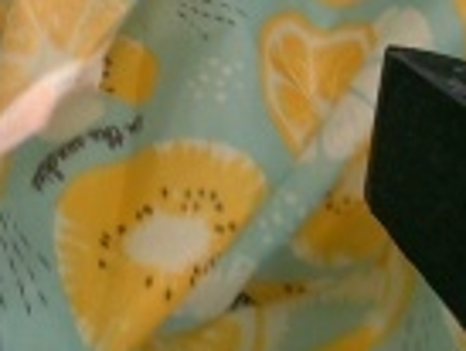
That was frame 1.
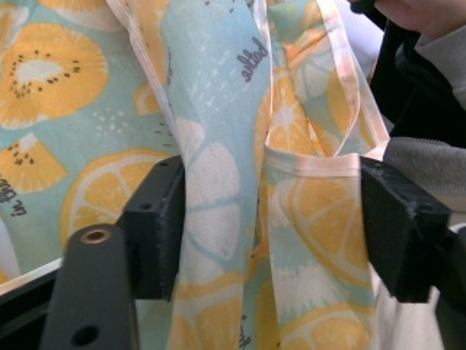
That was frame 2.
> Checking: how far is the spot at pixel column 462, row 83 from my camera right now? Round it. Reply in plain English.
From the lens, the spot at pixel column 462, row 83 is about 31 cm away.
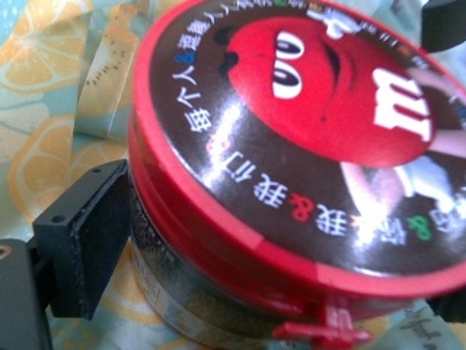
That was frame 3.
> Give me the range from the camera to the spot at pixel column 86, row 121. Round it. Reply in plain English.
The spot at pixel column 86, row 121 sits 11 cm from the camera.
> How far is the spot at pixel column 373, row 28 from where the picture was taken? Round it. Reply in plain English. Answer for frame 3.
Seen from the camera, the spot at pixel column 373, row 28 lies at a depth of 7 cm.
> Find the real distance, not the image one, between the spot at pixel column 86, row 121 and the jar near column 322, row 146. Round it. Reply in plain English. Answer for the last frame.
The distance of the spot at pixel column 86, row 121 from the jar near column 322, row 146 is about 10 cm.
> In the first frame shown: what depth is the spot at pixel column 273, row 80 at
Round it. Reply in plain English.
The distance between the camera and the spot at pixel column 273, row 80 comes out to 16 cm.
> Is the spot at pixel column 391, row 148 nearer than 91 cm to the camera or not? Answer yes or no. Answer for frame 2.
yes
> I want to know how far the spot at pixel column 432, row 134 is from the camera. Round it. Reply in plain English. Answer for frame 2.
The depth of the spot at pixel column 432, row 134 is 37 cm.
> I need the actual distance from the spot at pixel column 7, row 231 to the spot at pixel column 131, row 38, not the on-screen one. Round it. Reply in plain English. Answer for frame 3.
Straight-line distance, the spot at pixel column 7, row 231 to the spot at pixel column 131, row 38: 9 cm.
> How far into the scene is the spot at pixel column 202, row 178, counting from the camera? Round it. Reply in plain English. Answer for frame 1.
From the lens, the spot at pixel column 202, row 178 is about 14 cm away.
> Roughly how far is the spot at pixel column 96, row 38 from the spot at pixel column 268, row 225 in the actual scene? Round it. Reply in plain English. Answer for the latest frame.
The actual distance between the spot at pixel column 96, row 38 and the spot at pixel column 268, row 225 is close to 11 cm.
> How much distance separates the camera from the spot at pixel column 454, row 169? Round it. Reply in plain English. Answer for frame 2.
The estimated depth of the spot at pixel column 454, row 169 from the camera is 31 cm.
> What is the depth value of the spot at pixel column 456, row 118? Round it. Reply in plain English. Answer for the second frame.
The depth of the spot at pixel column 456, row 118 is 35 cm.
